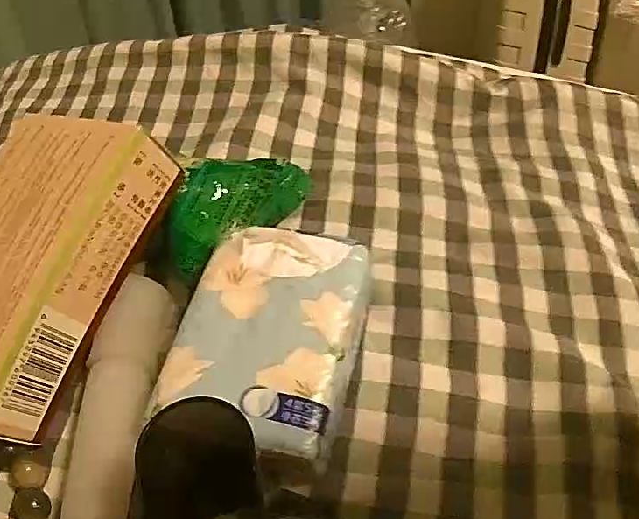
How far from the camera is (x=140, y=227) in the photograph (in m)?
0.162

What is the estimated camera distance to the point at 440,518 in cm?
12.8

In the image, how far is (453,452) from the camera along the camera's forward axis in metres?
0.142

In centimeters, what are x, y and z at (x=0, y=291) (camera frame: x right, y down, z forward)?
(-9.4, 0.5, 14.1)

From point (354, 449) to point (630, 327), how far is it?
4.29 inches

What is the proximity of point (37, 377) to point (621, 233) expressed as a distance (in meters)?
0.224

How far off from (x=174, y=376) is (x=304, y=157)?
123 millimetres

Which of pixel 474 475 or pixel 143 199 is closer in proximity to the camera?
pixel 474 475

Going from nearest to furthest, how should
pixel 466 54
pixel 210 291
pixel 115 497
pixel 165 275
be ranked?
1. pixel 115 497
2. pixel 210 291
3. pixel 165 275
4. pixel 466 54

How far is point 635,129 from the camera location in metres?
0.242

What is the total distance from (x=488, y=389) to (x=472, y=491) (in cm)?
3.3

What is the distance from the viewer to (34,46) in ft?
4.064

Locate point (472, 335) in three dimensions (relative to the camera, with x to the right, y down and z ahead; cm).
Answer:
(4.9, 2.3, 16.9)

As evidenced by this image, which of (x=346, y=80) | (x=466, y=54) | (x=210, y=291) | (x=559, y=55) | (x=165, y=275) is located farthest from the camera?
(x=466, y=54)

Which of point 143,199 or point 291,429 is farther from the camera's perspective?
point 143,199

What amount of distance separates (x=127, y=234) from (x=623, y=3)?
1479 millimetres

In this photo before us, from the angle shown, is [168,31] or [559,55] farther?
[168,31]

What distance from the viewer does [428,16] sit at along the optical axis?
1.663 metres

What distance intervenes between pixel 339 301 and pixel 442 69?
165 millimetres

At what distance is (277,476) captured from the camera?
0.436ft

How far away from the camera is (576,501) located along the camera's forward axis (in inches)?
5.02

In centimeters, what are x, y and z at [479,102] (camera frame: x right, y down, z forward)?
(7.9, -8.2, 25.7)

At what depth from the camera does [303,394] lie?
0.134 metres
